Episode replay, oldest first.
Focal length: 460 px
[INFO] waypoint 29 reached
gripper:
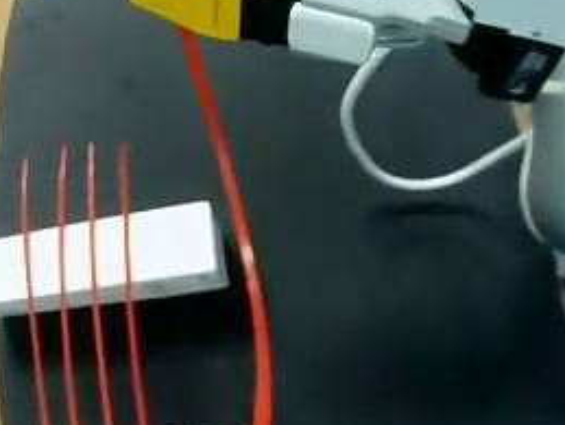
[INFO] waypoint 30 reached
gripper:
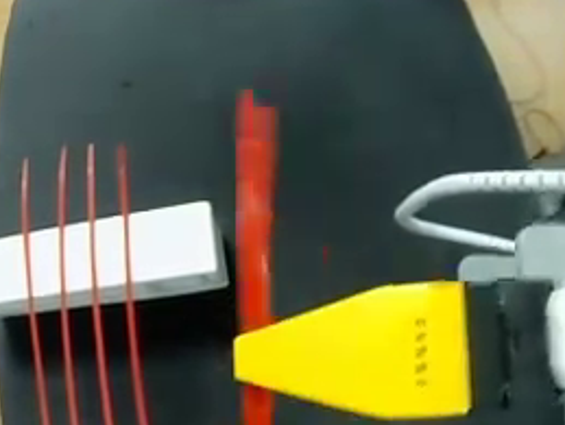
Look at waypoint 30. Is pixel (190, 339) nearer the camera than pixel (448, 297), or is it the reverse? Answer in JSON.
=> {"answer": "pixel (448, 297)"}
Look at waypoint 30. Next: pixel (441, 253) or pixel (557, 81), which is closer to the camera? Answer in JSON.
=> {"answer": "pixel (441, 253)"}
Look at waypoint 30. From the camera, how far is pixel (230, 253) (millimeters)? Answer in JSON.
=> {"answer_mm": 501}
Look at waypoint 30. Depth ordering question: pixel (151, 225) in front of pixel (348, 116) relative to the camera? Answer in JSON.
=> {"answer": true}
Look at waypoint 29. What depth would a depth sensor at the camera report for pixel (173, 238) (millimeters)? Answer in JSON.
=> {"answer_mm": 389}
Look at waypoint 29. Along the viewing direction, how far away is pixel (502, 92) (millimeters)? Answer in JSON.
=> {"answer_mm": 193}
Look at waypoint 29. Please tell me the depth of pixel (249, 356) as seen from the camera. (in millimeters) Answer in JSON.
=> {"answer_mm": 467}
